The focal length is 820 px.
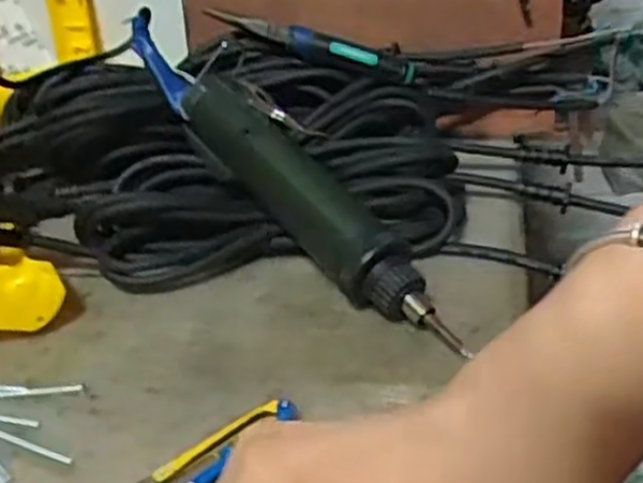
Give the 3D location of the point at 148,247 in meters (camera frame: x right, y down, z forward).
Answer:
(-0.105, 0.004, 0.500)

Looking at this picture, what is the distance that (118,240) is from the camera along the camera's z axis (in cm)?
49.7

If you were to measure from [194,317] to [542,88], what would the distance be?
1.124 ft

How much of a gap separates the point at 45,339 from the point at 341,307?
161mm

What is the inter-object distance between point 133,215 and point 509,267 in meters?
0.222

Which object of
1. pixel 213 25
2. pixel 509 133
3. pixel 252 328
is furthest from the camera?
pixel 509 133

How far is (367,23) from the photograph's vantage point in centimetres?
68.4

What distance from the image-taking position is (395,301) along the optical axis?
41.8cm

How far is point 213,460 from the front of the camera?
13.44 inches

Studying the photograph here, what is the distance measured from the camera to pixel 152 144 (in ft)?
1.874

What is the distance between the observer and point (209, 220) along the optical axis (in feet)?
1.604

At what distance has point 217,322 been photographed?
1.483 ft

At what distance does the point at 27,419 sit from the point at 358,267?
0.582 ft

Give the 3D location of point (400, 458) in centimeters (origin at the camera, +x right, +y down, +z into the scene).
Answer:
(1.8, 4.9, 18.2)

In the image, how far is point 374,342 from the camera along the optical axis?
16.42 inches

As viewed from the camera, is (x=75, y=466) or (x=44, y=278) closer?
(x=75, y=466)

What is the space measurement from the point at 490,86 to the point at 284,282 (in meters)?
0.262

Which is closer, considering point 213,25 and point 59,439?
point 59,439

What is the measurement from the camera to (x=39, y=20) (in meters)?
0.665

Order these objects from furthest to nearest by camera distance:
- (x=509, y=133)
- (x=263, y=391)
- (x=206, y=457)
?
(x=509, y=133)
(x=263, y=391)
(x=206, y=457)

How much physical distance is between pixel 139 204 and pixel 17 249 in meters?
0.077

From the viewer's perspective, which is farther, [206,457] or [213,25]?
[213,25]

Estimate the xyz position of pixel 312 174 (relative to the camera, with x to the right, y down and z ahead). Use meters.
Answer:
(-0.005, -0.038, 0.479)
